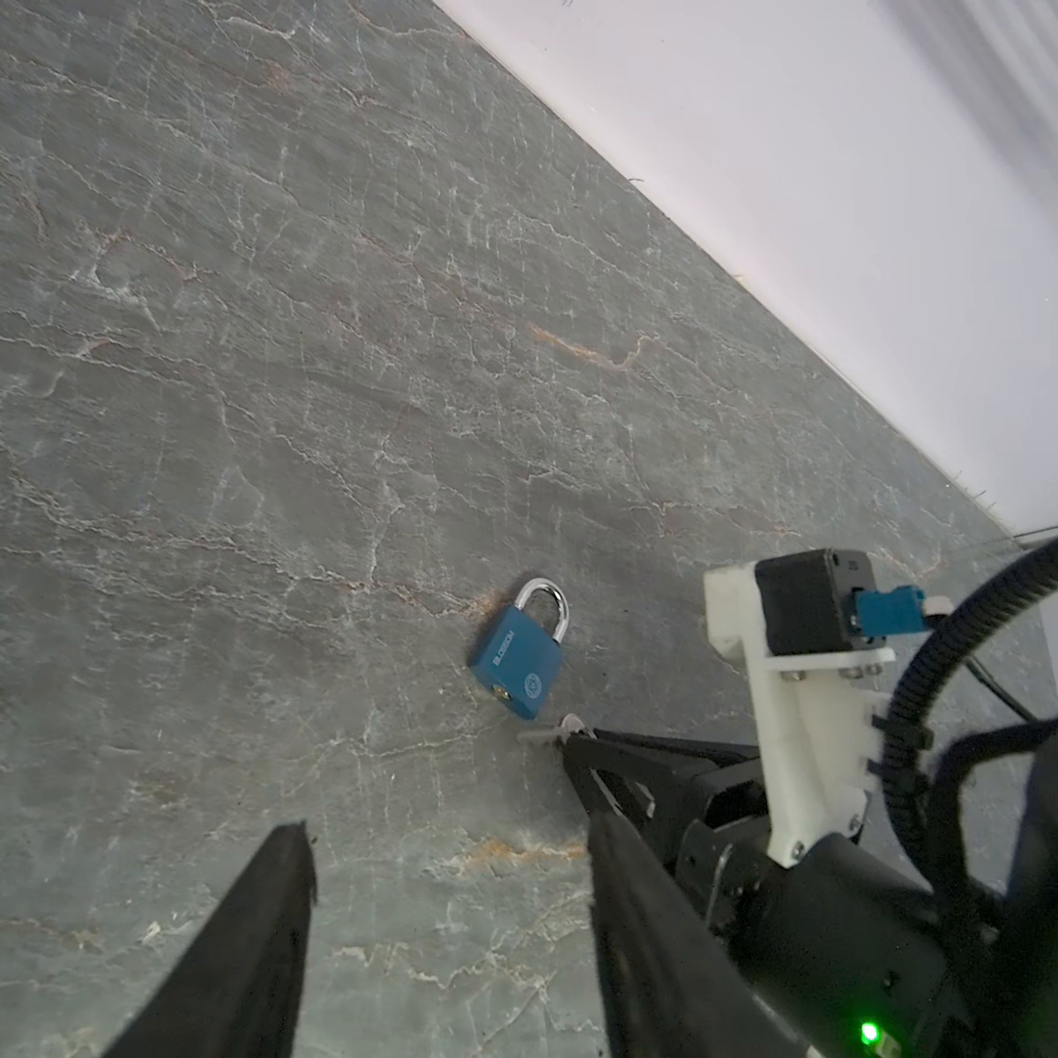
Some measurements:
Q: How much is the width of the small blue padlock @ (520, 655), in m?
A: 0.037
